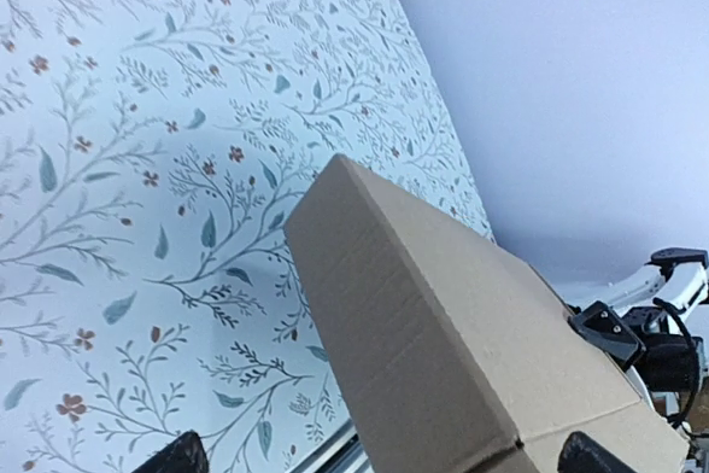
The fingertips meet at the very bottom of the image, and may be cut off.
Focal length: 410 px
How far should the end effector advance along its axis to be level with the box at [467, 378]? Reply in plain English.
The box at [467, 378]: 4.2 centimeters.
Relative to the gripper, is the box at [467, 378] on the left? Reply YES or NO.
NO
